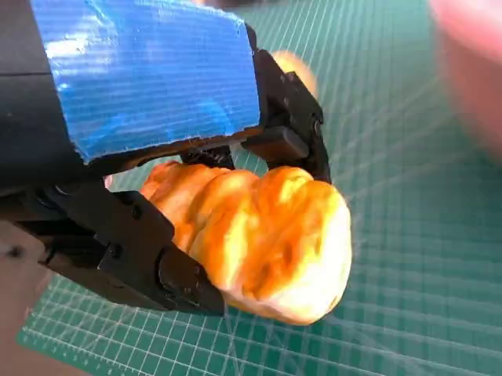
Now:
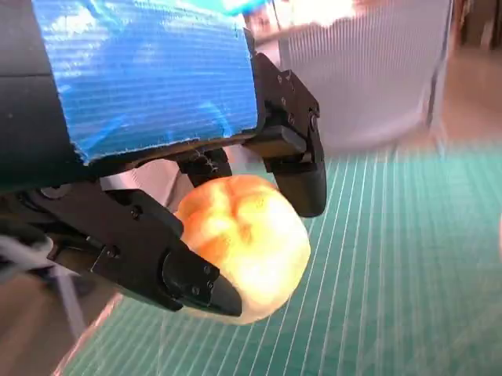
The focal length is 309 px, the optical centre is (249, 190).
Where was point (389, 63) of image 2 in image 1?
out of view
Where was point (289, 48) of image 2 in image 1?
out of view
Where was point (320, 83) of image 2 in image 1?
out of view
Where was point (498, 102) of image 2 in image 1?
out of view
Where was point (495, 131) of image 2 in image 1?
out of view
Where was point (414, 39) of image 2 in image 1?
out of view
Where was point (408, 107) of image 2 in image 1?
out of view
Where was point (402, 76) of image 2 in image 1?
out of view
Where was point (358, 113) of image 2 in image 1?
out of view
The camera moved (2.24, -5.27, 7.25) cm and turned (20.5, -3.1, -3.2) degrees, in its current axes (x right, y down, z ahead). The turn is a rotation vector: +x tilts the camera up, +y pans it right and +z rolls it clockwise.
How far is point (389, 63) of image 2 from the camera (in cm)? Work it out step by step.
In image 1: out of view, so can't triangulate
Depth by eye ≈ 81.5 cm
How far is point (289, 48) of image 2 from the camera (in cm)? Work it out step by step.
In image 1: out of view, so can't triangulate
Depth by eye ≈ 80.6 cm
